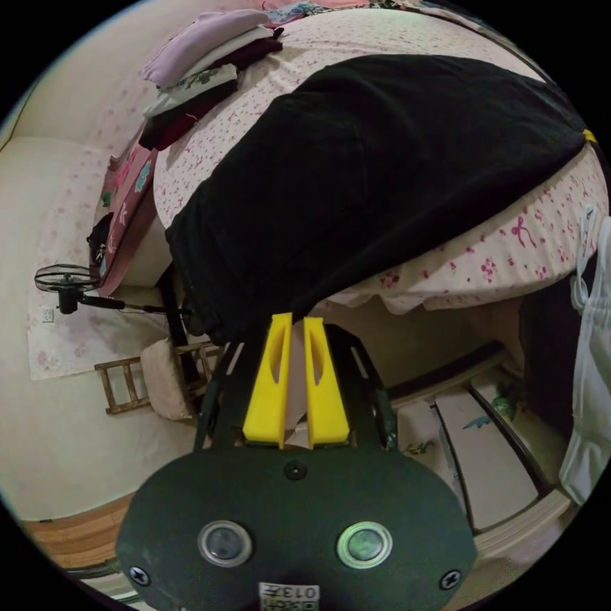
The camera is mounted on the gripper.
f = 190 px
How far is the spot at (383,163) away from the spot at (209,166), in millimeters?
338

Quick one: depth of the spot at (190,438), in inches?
50.2

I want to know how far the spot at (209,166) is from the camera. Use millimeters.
309

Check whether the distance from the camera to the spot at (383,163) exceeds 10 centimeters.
Yep.

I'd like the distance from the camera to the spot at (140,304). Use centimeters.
141.9

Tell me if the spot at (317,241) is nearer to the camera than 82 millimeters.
Nope.

